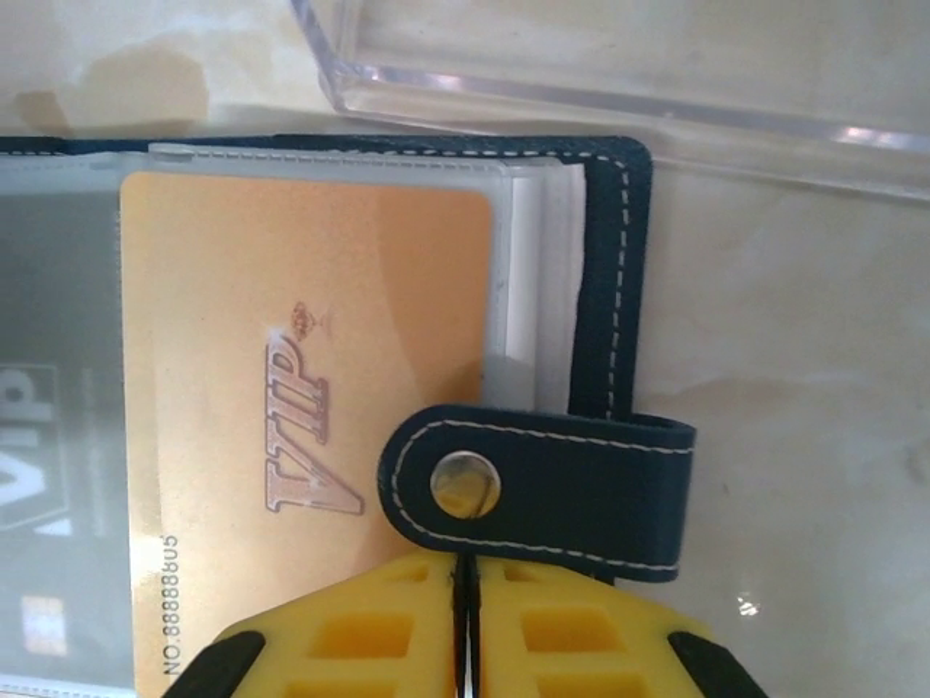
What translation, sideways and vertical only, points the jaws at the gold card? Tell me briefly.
Move 0.025 metres to the left and 0.042 metres up.
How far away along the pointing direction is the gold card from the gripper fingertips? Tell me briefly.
Something like 0.009 metres.
